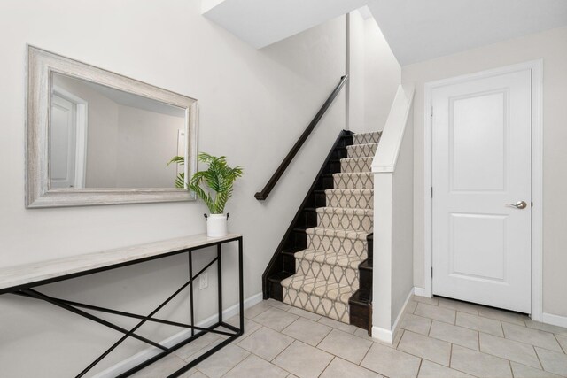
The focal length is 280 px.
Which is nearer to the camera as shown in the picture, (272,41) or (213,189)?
(213,189)

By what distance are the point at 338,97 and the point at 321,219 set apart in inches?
76.3

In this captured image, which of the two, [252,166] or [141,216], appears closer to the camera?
[141,216]

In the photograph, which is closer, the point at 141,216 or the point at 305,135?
the point at 141,216

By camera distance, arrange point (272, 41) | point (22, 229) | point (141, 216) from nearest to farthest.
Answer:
point (22, 229) → point (141, 216) → point (272, 41)

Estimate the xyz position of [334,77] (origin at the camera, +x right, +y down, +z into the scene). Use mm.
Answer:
(702, -1538, 3854)

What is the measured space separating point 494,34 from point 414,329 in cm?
239

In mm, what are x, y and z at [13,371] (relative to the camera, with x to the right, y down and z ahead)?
(-1169, 791, 1212)

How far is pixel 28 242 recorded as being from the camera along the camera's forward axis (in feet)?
4.09

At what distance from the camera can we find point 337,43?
400 centimetres

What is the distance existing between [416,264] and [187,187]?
7.36ft

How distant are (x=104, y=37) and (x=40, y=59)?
1.11 feet

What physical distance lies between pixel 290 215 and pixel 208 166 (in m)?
1.16

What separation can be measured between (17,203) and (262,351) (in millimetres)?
1535

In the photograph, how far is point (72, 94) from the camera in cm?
136

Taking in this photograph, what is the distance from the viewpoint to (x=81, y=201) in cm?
140

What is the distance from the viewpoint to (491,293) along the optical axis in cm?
239

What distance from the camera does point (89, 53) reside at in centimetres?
142

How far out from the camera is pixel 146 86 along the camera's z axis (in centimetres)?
165

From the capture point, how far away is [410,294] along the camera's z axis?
8.59ft

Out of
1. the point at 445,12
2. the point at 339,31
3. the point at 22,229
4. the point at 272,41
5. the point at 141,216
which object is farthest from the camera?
the point at 339,31

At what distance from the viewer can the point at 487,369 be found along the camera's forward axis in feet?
5.28

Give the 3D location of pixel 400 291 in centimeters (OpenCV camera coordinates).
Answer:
(91, 80, 218)
